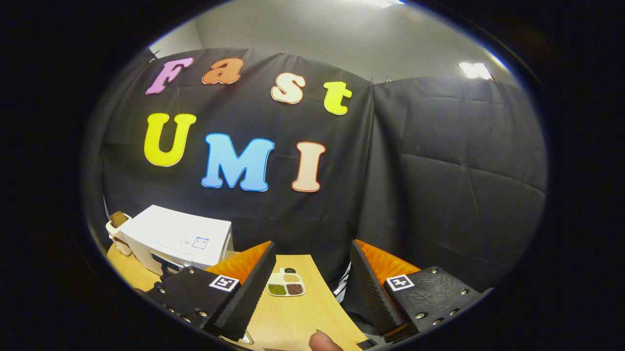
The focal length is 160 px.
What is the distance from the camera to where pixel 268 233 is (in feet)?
2.47

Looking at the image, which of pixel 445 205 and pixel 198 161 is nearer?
pixel 445 205

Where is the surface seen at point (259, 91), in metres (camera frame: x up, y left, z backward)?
(0.506, 0.276, -0.650)

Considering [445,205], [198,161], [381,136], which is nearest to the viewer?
[445,205]

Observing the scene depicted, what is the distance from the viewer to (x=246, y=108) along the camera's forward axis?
641mm

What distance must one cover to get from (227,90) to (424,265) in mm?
1357

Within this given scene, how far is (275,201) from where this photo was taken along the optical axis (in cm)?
75.5

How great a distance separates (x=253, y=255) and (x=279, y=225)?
70.3 centimetres

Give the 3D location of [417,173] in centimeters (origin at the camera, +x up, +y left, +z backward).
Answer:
(2.8, -48.8, -61.4)

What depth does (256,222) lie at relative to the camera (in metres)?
0.72

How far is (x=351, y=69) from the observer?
87.3 centimetres

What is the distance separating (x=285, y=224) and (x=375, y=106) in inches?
40.08

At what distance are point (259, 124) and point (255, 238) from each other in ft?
2.14

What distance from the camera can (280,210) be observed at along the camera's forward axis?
30.28 inches

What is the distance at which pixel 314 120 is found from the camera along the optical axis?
2.605ft

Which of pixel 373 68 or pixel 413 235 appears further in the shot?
pixel 373 68

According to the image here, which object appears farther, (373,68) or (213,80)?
(373,68)

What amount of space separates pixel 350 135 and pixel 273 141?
460mm

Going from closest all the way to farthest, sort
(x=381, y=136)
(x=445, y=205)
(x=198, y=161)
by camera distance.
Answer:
(x=445, y=205) < (x=198, y=161) < (x=381, y=136)

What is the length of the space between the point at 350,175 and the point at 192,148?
2.846 feet

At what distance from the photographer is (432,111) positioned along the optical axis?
545mm

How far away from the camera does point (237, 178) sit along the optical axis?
670mm

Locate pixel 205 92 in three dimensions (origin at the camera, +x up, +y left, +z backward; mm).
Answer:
(493, 545, -526)
